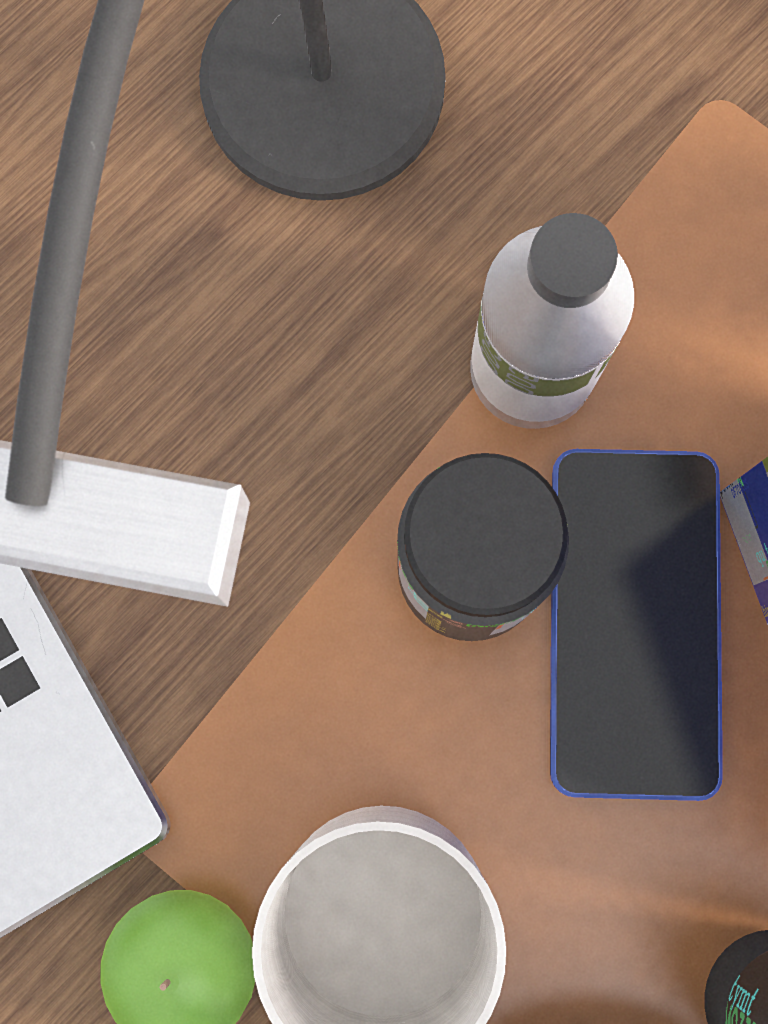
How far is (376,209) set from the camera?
0.65 metres

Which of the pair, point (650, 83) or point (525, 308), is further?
point (650, 83)

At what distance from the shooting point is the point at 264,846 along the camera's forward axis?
0.61 metres

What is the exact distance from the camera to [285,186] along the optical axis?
25.15 inches

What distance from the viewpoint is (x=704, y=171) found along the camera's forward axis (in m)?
0.65

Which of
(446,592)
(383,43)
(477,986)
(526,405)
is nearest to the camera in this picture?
(446,592)

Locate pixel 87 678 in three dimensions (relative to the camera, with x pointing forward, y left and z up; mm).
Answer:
(609, 127, -71)

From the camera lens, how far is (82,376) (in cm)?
64.1

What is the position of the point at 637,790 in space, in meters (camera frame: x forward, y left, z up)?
(0.601, -0.107, -0.118)

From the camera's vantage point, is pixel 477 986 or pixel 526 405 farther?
pixel 526 405

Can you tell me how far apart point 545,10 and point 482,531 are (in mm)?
292

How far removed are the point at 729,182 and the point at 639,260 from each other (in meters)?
0.06

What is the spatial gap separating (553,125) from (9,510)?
42.1cm

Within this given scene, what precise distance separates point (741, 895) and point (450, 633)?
16.8 centimetres

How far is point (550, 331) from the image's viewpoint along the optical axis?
20.18 inches

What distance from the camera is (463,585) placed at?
19.83 inches

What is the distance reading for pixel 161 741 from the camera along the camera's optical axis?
0.62 metres
